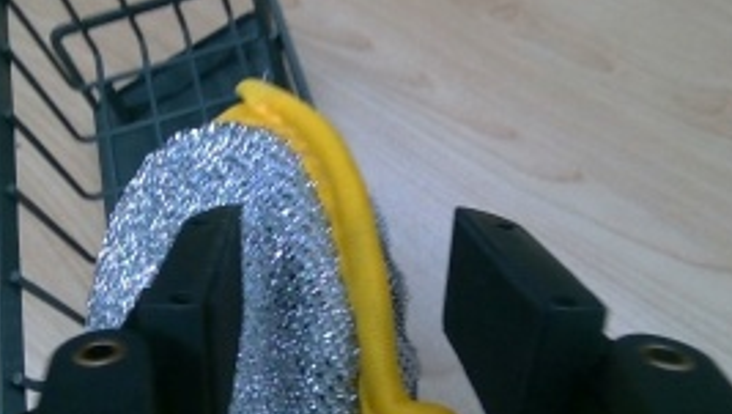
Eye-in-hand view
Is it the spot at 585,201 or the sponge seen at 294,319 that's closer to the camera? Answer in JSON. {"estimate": "sponge seen at 294,319"}
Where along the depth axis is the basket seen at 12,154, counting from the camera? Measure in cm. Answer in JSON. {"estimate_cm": 16.1}
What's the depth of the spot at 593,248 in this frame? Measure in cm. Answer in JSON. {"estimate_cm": 24.9}
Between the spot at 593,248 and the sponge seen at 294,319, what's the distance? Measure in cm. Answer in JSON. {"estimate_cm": 18.0}
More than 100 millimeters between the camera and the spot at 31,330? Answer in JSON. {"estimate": true}
